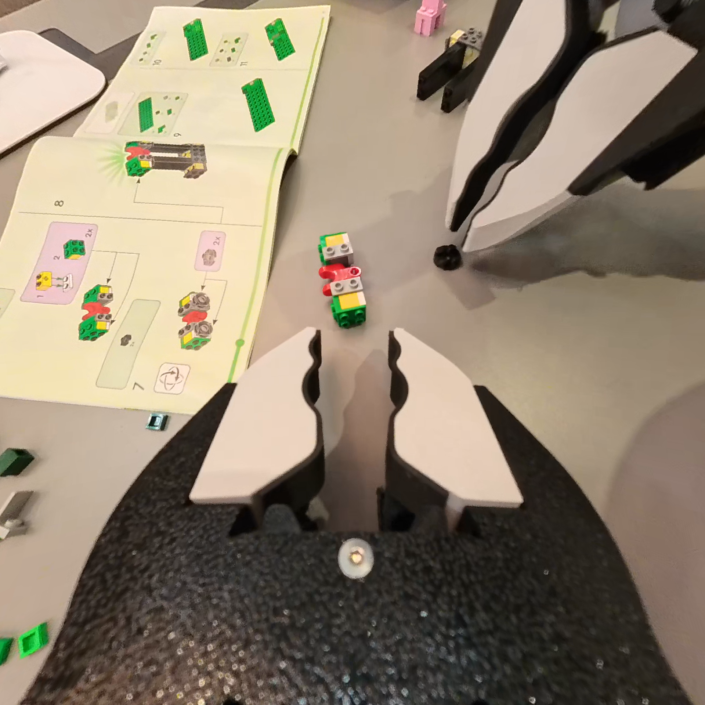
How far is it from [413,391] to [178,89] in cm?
32.8

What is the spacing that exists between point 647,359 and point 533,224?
0.313 feet

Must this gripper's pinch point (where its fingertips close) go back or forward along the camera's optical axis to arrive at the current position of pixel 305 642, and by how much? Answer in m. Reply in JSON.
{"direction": "back", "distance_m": 0.103}

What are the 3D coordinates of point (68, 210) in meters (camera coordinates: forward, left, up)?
(0.192, 0.184, 0.093)

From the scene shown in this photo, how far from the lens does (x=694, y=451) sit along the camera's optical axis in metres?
0.14

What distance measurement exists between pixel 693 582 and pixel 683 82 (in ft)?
0.58

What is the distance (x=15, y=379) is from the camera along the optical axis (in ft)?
0.52

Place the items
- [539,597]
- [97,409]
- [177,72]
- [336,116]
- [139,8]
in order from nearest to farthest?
[539,597], [97,409], [336,116], [177,72], [139,8]

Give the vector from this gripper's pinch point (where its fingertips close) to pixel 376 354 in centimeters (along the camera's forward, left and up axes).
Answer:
(1.5, -1.3, -1.0)

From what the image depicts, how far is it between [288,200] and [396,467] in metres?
0.19

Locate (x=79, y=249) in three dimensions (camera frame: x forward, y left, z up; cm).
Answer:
(18.6, 17.2, 6.5)

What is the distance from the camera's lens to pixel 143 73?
25.9 cm

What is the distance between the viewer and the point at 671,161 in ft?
0.36

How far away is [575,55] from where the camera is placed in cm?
11.0

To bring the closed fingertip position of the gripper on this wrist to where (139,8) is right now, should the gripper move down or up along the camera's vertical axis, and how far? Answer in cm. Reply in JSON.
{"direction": "up", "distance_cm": 34.5}

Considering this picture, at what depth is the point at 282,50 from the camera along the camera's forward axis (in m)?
0.27

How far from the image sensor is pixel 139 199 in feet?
0.63

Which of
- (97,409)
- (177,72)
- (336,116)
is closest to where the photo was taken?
(97,409)

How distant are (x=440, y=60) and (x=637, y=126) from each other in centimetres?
20.3

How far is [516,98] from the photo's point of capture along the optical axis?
0.12m

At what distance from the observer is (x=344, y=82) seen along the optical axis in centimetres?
24.9

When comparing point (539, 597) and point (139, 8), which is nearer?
point (539, 597)

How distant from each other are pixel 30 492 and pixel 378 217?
0.23 metres

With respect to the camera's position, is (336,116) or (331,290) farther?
(336,116)

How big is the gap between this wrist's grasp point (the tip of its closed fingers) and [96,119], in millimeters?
286

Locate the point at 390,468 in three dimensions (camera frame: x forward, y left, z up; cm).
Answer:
(7.4, -0.9, -2.9)

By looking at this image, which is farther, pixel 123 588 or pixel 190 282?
pixel 190 282
